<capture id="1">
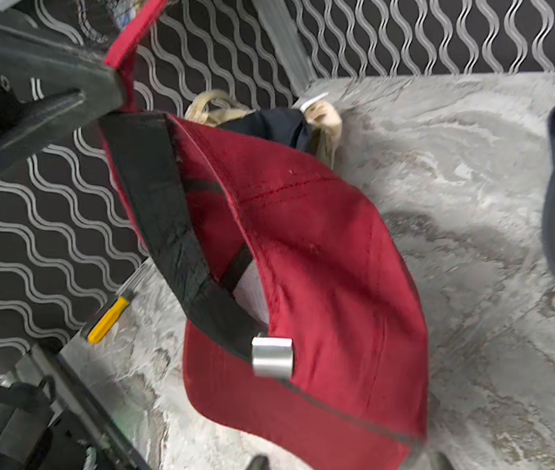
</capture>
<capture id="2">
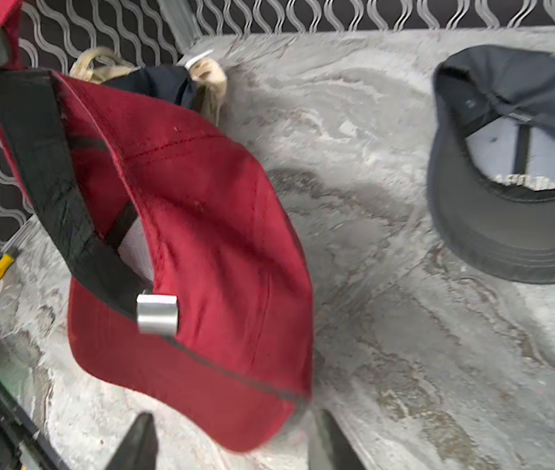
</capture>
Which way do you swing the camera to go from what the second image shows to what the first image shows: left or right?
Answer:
Left
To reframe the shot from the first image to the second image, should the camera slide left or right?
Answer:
Right
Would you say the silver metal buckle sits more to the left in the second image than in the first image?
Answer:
Yes
